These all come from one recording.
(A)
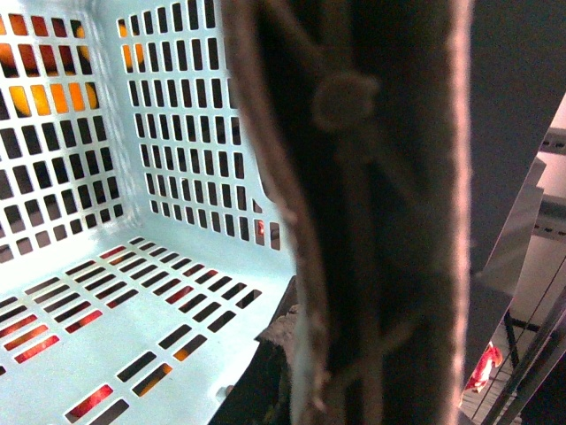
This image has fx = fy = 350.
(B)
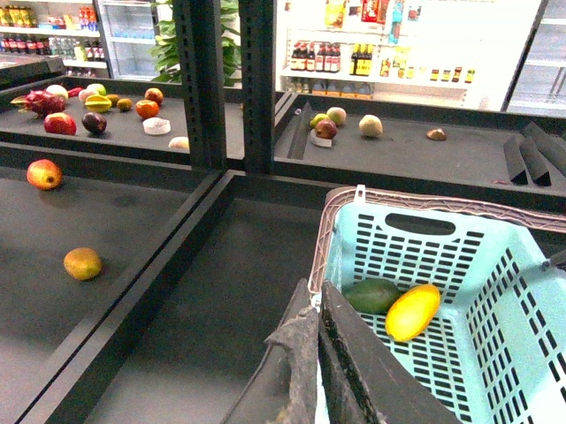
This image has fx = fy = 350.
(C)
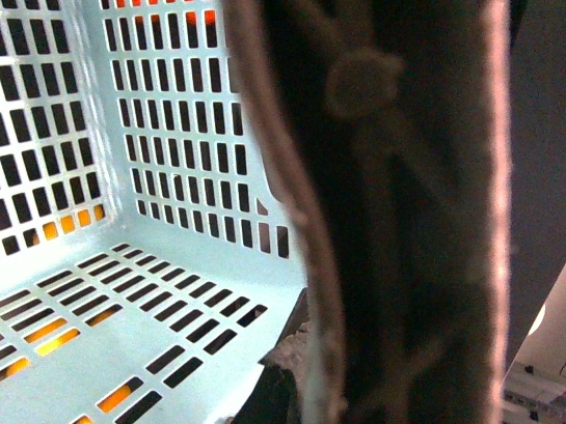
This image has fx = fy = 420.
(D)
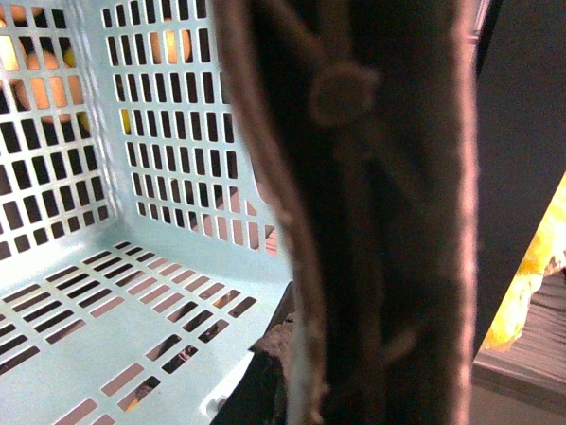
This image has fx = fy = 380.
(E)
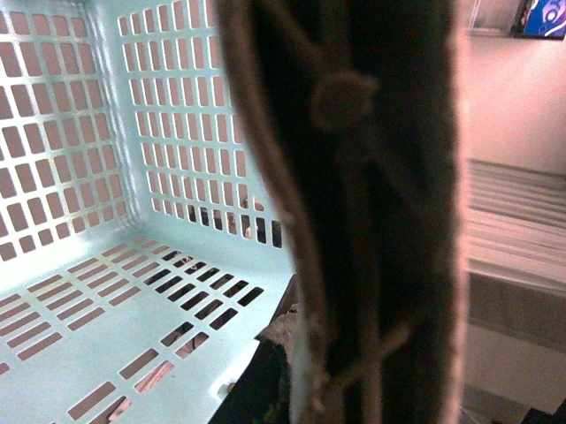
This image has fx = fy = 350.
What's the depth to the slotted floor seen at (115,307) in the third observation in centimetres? Looks like 27.3 centimeters.
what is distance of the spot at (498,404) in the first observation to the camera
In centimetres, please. Its depth is about 8.4 centimeters.
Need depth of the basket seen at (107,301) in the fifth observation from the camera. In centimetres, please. I'd estimate 25.8 centimeters.
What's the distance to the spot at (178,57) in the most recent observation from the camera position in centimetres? Roughly 26.3 centimeters from the viewpoint.
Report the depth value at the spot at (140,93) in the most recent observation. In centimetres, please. It's roughly 28.0 centimeters from the lens.
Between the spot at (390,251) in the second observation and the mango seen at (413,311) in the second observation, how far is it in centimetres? I'd say 10.3 centimeters.
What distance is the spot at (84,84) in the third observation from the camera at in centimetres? It's roughly 30.7 centimeters from the lens.
